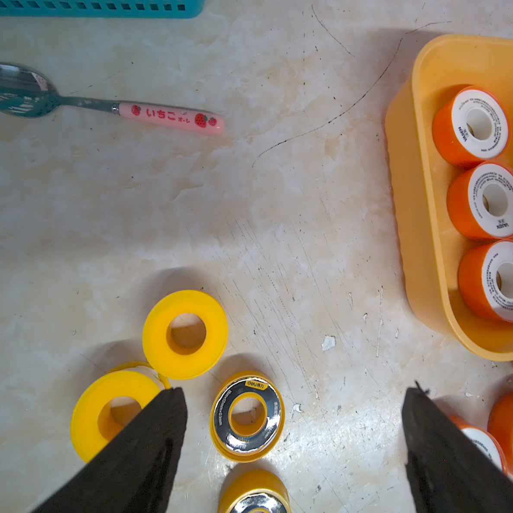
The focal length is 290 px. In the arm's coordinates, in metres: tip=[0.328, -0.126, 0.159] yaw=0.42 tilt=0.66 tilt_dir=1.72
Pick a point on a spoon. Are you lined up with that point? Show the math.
Spoon: at (93, 104)
Spot straight below the gripper: (249, 341)
Gap right in the image ≈ -0.125 m
Gap up in the image ≈ 0.173 m
Image right, in the arm's axes = (cos(yaw), sin(yaw)) = (cos(0.42), sin(0.42)) = (0.913, 0.408)
Image up, in the arm's axes = (-sin(yaw), cos(yaw)) = (-0.408, 0.913)
Move = gap right * image right + gap up * image up = -0.125 * (0.913, 0.408) + 0.173 * (-0.408, 0.913) = (-0.185, 0.107) m
Target = tip + move = (0.328, -0.126) + (-0.185, 0.107) = (0.143, -0.019) m
Length of the move = sqrt((-0.185)^2 + 0.107^2) = 0.214 m
Lined up (within 0.02 m)? 0.214 >= 0.02, so no
